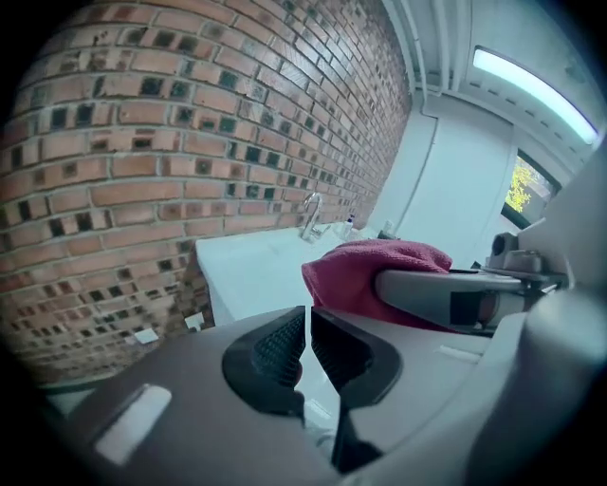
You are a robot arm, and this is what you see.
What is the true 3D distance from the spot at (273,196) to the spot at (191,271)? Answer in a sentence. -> I'd say 39.9 centimeters.
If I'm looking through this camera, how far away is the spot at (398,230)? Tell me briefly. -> 161.3 centimeters, roughly.
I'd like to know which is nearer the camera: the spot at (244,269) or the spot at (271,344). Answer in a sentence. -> The spot at (271,344) is in front.
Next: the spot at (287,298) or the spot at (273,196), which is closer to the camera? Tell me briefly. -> The spot at (287,298).
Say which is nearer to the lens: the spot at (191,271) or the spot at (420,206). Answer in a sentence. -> The nearer one is the spot at (191,271).
